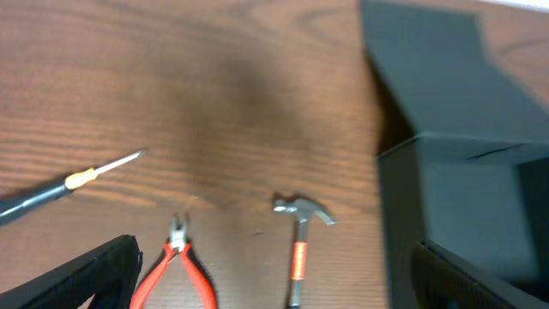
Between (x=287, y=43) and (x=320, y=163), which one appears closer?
(x=320, y=163)

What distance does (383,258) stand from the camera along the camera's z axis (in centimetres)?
30.6

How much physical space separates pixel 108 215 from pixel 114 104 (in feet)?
0.385

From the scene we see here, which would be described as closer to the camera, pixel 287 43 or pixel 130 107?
pixel 130 107

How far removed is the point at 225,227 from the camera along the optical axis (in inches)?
11.24

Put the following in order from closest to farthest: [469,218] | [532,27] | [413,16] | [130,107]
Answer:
[130,107], [469,218], [413,16], [532,27]

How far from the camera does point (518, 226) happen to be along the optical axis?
0.348m

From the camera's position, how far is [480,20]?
434 mm

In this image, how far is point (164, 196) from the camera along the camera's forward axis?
0.282 metres

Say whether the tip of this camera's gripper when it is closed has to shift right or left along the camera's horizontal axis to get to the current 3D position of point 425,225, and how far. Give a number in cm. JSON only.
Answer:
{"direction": "right", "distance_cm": 13.4}

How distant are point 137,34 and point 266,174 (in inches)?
8.80

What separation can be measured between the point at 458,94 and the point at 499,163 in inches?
4.44

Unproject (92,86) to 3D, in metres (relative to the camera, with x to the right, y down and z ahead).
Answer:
(-0.200, -0.074, 0.299)

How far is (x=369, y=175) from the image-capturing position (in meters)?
0.330

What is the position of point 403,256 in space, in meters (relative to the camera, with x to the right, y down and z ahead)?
(0.127, 0.101, 0.277)

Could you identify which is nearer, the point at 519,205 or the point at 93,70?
the point at 93,70

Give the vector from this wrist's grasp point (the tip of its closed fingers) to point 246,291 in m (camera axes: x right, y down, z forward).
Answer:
(-0.028, 0.101, 0.178)

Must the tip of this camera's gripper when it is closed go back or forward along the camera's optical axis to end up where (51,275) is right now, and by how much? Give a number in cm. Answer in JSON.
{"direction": "back", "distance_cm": 3.0}

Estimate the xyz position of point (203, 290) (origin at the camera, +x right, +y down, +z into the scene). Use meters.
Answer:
(-0.067, 0.125, 0.254)

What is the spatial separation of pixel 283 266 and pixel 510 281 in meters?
0.272

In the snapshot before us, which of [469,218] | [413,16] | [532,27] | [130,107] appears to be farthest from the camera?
[532,27]

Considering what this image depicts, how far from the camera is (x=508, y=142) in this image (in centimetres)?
27.3

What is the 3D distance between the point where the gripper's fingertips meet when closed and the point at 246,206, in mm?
203

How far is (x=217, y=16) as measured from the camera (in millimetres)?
351

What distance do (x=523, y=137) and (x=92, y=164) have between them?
438mm

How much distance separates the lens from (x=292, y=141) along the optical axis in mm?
324

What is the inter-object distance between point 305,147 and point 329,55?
134 mm
